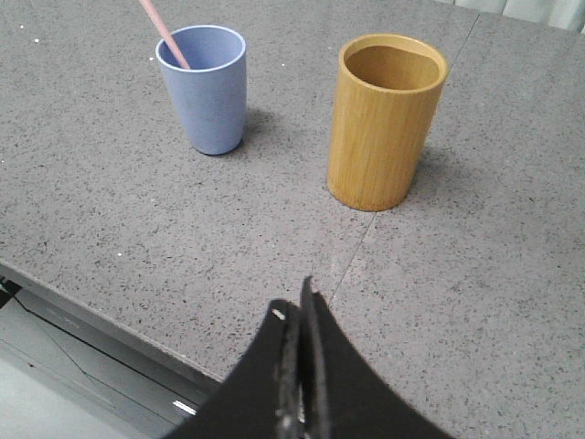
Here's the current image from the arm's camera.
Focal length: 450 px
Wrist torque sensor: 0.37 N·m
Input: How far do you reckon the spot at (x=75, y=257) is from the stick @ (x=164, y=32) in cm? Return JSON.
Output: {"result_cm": 20.9}
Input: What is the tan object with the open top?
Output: It looks like a plain, slightly tapered cup.
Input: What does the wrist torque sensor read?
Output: 0.37 N·m
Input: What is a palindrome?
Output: A palindrome is a word or phrase that reads the same forwards and backwards.
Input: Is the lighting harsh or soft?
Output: The lighting is soft and even, with only faint shadows.
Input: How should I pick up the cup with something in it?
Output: Grip it gently around the sides and keep it upright so the thing inside doesn't fall out.
